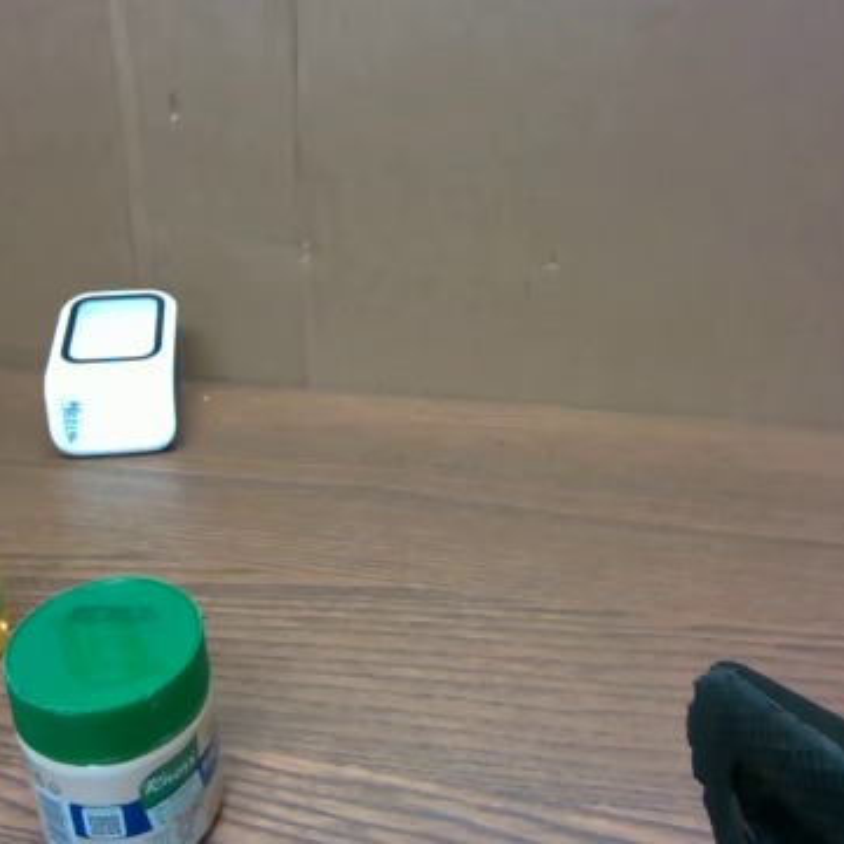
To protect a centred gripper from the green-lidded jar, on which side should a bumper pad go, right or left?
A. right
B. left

B

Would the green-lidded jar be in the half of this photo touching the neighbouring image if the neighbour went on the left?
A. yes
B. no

A

